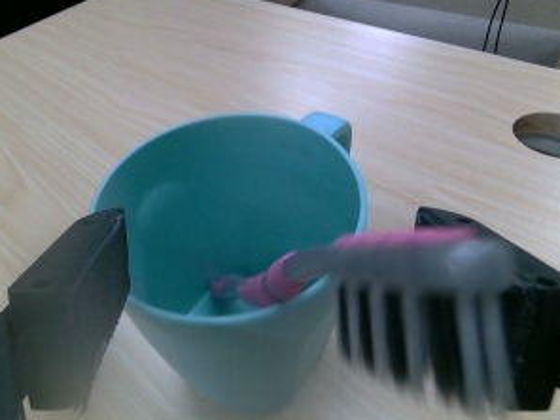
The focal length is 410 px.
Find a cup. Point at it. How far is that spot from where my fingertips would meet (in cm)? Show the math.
Where the fingertips would meet: at (264, 231), depth: about 11.2 cm
Cup: at (237, 192), depth: about 18.0 cm
Ahead = object depth - fingertip depth = 18.0 - 11.2 = 6.8 cm
Right of the fingertips: about -0.6 cm
Down from the fingertips: about -1.3 cm
Total distance = sqrt(ahead^2 + right^2 + down^2) = sqrt(6.8^2 + (-0.6)^2 + (-1.3)^2) = 6.9 cm
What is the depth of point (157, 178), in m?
0.16
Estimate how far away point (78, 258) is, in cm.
7.4
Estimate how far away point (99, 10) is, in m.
0.53
